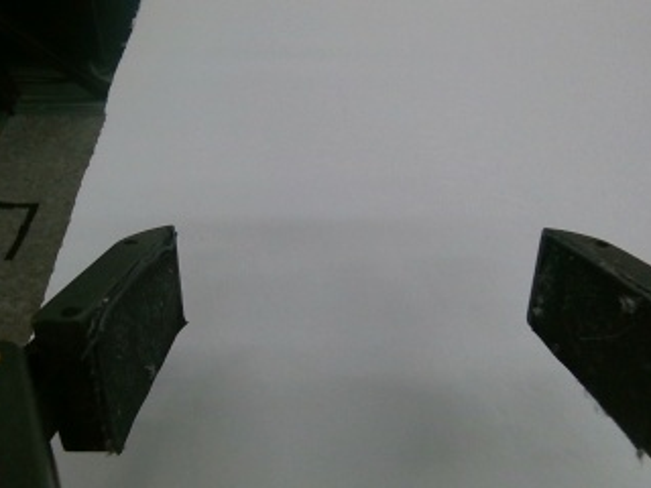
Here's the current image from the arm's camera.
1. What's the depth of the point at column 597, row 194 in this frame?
21.1 cm
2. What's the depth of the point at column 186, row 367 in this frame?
14.4 cm
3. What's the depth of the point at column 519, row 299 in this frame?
17.0 cm
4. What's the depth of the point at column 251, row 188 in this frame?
20.0 cm
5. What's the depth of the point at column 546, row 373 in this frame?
15.2 cm
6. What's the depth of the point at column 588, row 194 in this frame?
21.1 cm
